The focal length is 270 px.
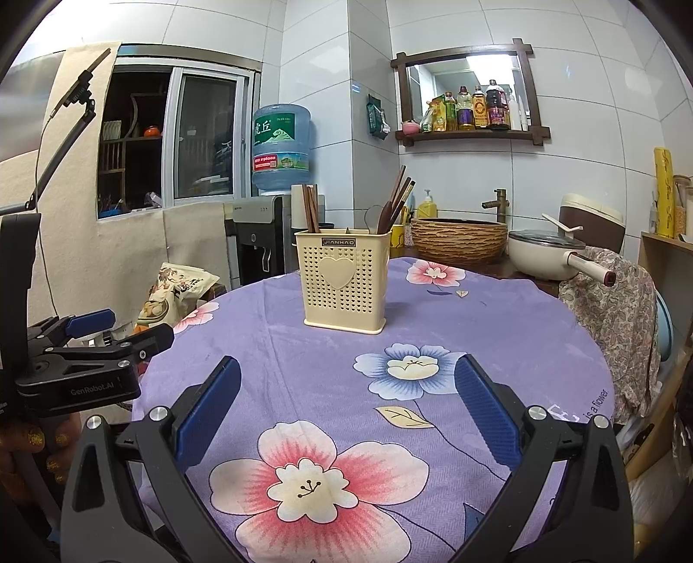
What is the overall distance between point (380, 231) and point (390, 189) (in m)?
0.971

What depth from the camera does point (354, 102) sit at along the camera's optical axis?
37.60 inches

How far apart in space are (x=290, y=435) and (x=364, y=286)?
0.781 feet

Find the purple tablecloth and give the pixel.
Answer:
[597, 405]

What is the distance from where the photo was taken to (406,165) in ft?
4.196

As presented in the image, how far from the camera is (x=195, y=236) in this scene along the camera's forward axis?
40.31 inches

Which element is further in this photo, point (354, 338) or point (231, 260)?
point (231, 260)

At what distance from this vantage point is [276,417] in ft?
0.768

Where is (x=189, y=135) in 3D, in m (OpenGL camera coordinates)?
(-0.730, 0.671, -0.957)

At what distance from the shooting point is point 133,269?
81.2 centimetres

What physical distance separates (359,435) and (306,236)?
28.7 centimetres

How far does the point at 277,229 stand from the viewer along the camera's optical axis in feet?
3.206

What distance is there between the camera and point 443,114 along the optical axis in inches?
39.43

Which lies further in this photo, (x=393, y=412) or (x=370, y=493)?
(x=393, y=412)

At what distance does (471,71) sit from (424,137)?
471 millimetres

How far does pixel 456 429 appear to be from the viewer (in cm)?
20.1

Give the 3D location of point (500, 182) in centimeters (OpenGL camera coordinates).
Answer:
(69.5, 43.8, -100.6)

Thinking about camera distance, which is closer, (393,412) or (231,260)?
(393,412)
